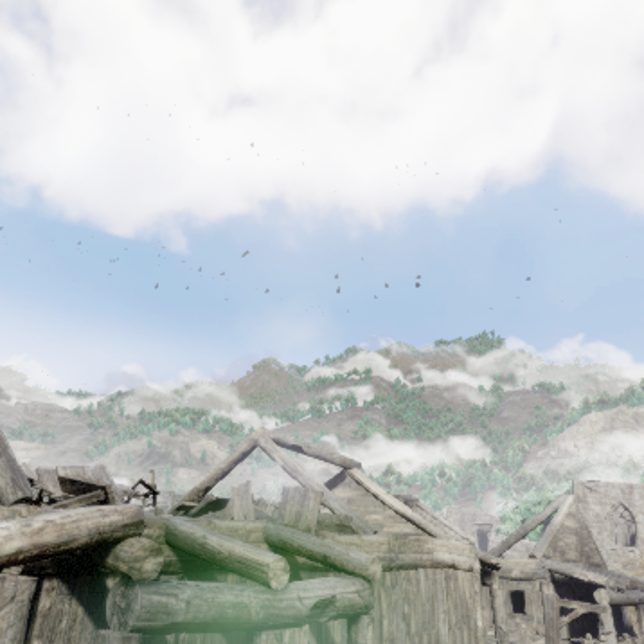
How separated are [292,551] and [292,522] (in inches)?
77.6

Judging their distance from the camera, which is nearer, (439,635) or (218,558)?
(218,558)

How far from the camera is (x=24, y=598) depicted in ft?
21.7

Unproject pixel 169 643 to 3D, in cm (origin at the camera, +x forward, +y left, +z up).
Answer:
(797, 230, -490)

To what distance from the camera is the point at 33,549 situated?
16.7 feet

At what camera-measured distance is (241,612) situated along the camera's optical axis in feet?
21.7

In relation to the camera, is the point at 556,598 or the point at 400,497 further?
the point at 400,497

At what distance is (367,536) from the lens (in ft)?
43.0

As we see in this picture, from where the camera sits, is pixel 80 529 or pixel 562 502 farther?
pixel 562 502

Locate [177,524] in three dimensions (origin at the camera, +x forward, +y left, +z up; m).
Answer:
(8.65, 2.31, -3.29)

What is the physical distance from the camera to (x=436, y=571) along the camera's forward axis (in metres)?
15.3

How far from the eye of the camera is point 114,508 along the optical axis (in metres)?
6.02

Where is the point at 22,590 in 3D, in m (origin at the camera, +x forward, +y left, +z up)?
(6.62, 3.78, -3.44)

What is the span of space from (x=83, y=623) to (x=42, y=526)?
2936 mm

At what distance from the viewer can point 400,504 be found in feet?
62.5

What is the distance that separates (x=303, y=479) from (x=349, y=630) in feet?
24.3

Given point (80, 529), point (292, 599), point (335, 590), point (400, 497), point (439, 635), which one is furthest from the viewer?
point (400, 497)

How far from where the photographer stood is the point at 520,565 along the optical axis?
22931 mm

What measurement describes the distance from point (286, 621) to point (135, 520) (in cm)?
262

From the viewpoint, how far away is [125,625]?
5.56m

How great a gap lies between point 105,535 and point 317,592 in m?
3.47

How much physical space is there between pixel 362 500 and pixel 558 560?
10541mm

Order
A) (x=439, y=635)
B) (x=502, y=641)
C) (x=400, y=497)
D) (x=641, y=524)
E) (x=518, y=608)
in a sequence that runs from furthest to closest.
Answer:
1. (x=641, y=524)
2. (x=400, y=497)
3. (x=518, y=608)
4. (x=502, y=641)
5. (x=439, y=635)
